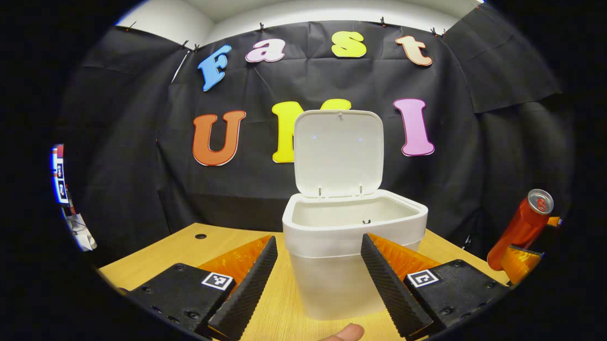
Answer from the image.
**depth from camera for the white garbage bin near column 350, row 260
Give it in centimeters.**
17.3

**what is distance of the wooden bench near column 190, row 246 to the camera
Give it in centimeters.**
48.7

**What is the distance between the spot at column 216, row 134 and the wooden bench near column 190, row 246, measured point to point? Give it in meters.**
0.549

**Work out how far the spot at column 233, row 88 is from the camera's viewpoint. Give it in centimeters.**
71.2

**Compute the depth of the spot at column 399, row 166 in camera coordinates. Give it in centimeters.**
64.6

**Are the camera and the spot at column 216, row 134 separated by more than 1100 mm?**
No

